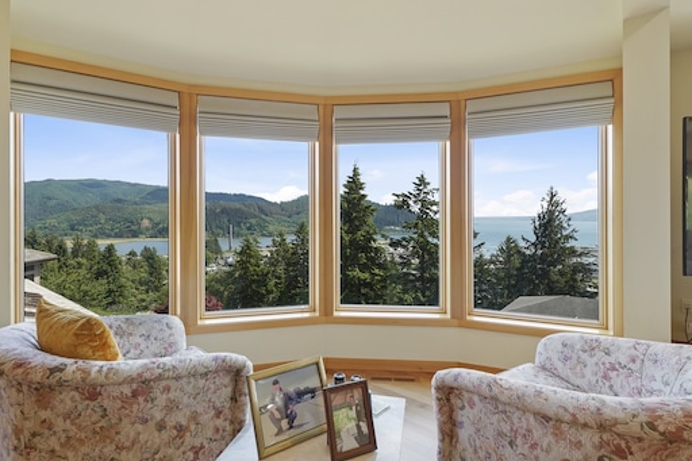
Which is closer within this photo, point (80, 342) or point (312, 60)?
point (80, 342)

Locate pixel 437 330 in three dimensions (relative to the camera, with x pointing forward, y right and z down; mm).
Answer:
(3771, 743, 815)

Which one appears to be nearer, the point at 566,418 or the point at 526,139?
the point at 566,418

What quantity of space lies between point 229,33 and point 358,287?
225cm

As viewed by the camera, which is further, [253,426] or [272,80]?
[272,80]

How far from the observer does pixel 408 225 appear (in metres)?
3.90

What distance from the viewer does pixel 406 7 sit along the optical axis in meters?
2.55

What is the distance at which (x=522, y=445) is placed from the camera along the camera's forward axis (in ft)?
5.29

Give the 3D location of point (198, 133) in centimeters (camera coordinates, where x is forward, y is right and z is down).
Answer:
(351, -116, -76)

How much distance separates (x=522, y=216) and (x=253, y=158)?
2.24 m

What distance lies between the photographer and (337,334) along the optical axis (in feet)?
12.7

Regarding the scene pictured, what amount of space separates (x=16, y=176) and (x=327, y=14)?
2251 mm

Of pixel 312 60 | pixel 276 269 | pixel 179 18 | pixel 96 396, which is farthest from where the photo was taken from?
pixel 276 269

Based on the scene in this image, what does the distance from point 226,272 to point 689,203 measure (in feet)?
10.4

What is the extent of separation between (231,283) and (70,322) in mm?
1902

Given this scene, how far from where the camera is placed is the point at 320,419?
1.80m

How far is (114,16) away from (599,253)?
359 cm

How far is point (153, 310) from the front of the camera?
11.3ft

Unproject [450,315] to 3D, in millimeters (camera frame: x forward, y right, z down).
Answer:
(3799, 859, 699)

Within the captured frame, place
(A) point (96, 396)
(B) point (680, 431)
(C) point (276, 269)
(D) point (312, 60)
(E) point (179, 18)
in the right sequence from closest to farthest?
1. (B) point (680, 431)
2. (A) point (96, 396)
3. (E) point (179, 18)
4. (D) point (312, 60)
5. (C) point (276, 269)

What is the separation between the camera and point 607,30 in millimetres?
2806

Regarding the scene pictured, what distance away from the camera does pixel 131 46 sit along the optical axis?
292 centimetres

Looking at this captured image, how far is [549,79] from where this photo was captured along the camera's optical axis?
134 inches
